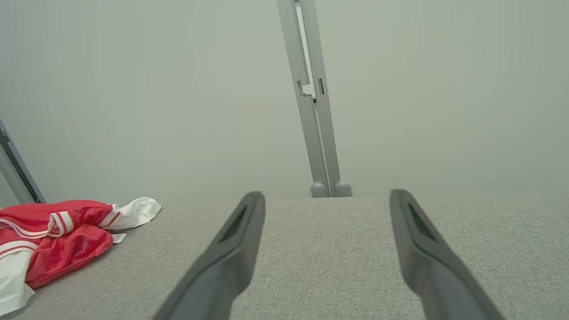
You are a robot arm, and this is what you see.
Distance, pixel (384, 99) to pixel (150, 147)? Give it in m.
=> 0.664 m.
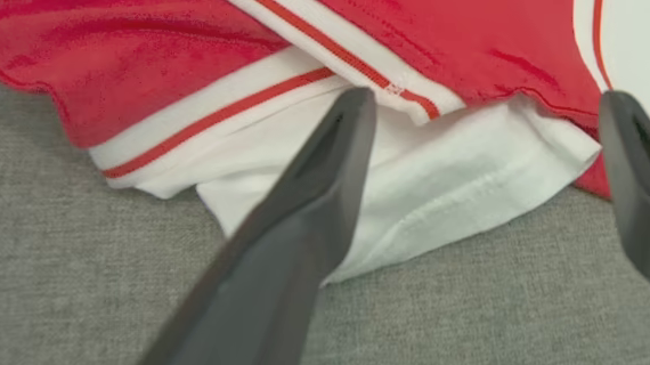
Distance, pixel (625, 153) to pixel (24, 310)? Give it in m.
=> 0.151 m.
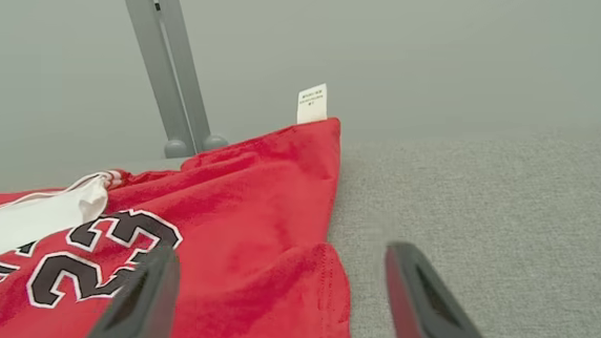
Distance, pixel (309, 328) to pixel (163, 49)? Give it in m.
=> 0.612 m.
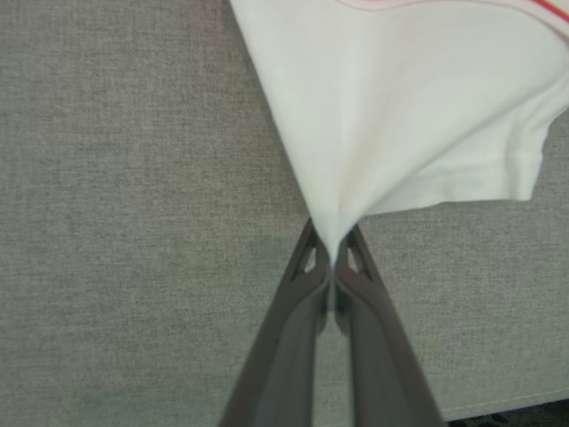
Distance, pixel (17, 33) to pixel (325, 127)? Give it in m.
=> 0.115 m.
